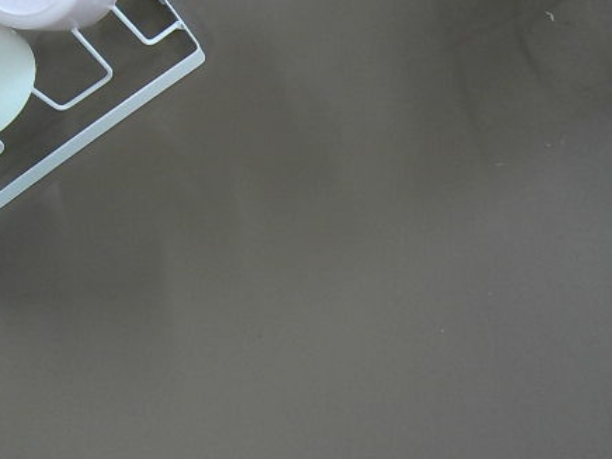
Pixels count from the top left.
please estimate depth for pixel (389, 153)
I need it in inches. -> 16.0 in
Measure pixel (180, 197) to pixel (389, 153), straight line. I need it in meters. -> 0.135 m
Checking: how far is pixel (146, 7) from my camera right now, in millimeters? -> 449 mm
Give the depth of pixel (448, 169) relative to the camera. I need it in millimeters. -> 400 mm
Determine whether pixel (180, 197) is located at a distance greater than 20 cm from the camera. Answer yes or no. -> yes
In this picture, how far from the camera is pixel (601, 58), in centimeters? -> 40.5 cm
